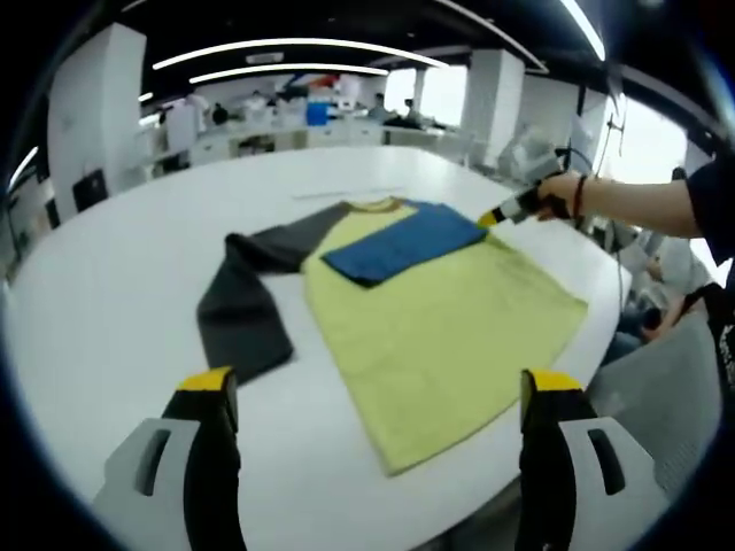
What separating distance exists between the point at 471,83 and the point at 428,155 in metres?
3.93

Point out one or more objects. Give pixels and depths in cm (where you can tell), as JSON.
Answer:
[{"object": "white bench", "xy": [103, 287]}, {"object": "shirt", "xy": [442, 321], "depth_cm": 24.9}]

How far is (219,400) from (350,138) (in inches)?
100.55

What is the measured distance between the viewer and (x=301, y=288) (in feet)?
0.91

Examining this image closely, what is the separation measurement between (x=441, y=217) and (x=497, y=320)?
0.25 m

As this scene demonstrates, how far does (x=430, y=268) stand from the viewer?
326mm

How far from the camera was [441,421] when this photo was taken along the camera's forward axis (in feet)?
0.53

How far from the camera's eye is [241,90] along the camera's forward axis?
157.57 inches

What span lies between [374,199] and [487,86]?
14.230 ft

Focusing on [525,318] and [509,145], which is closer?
[525,318]

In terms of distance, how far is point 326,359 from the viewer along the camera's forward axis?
20.4 cm

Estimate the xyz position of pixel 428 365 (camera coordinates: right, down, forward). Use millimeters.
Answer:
(47, 85, 206)

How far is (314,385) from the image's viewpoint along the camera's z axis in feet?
0.60

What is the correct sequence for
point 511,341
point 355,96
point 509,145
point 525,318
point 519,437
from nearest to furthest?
point 519,437
point 511,341
point 525,318
point 509,145
point 355,96

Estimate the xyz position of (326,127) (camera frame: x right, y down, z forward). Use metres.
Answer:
(-0.488, -1.386, 2.046)

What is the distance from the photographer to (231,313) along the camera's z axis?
0.23m

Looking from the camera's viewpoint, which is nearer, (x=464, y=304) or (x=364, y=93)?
(x=464, y=304)

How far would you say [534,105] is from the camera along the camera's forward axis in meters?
3.07
